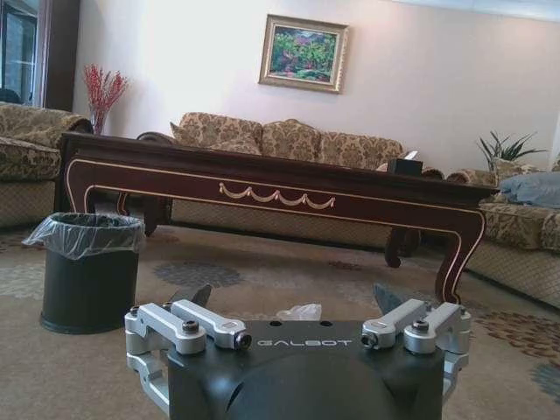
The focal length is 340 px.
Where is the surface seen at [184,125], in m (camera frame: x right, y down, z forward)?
(-0.812, -0.775, 3.042)

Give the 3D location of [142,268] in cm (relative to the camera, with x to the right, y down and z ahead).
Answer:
(-54.0, 22.6, 138.5)

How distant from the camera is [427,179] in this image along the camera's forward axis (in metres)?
1.294

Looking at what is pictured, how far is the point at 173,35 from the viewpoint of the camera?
10.744 feet

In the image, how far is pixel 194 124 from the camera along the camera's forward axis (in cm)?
304.7

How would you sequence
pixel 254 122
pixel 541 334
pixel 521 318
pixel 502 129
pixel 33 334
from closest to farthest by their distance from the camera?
pixel 33 334 → pixel 541 334 → pixel 521 318 → pixel 254 122 → pixel 502 129

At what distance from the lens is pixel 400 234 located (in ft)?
6.666

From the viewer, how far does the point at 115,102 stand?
3341mm

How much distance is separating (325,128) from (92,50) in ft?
7.834

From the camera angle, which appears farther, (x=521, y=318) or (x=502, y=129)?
(x=502, y=129)

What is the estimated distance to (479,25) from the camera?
128.28 inches

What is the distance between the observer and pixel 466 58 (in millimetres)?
3284

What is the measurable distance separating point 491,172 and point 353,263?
109.6 cm

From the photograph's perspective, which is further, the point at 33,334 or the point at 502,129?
the point at 502,129

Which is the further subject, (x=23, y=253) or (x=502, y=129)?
(x=502, y=129)

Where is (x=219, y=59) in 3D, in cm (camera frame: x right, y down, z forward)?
(-54.4, -147.7, 329.8)

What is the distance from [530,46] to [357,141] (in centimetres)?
199.1

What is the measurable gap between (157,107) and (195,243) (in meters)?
1.936

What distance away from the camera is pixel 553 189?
1723 mm

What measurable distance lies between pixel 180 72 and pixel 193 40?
1.061 feet

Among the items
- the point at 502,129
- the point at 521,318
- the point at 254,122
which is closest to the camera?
the point at 521,318

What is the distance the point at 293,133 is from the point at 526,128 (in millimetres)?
2323

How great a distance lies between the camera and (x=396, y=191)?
132.9 centimetres
